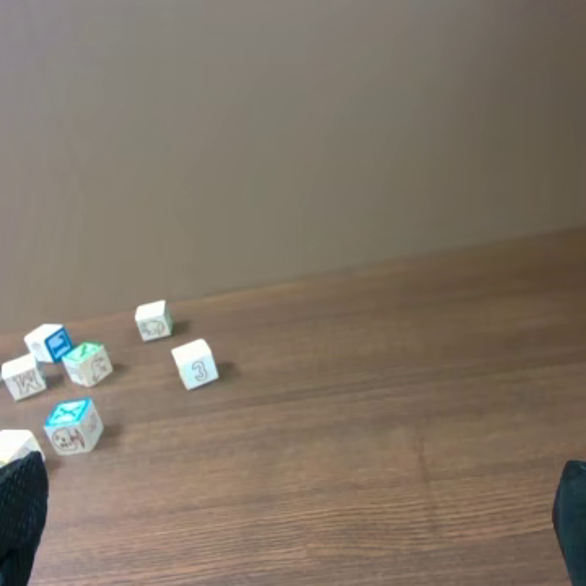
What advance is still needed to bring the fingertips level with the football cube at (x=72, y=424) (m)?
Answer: 0.248 m
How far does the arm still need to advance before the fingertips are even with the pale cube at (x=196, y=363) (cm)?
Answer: 31.5 cm
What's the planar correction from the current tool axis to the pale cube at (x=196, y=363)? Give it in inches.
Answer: Left 3.6 in and down 6.8 in
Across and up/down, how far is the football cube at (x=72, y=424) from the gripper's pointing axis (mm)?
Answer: Left 175 mm and down 186 mm
